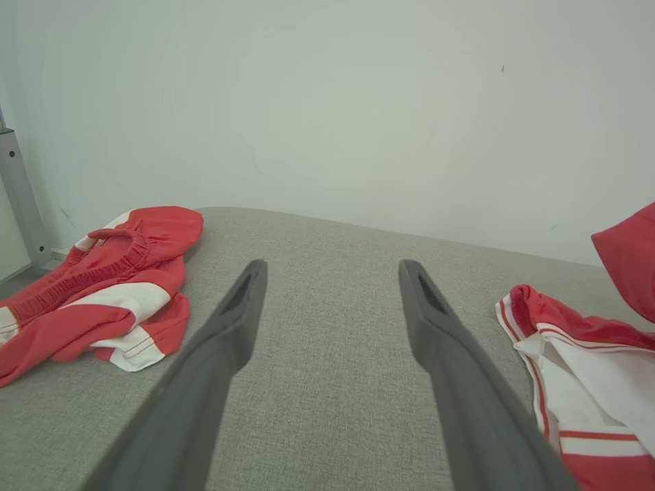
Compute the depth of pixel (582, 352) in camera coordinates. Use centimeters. 22.5 cm
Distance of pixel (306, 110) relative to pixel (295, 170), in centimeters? 10.4 cm
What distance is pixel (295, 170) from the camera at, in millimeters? 602 mm
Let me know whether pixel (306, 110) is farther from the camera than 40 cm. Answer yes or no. yes
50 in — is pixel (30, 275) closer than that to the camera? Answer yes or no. yes
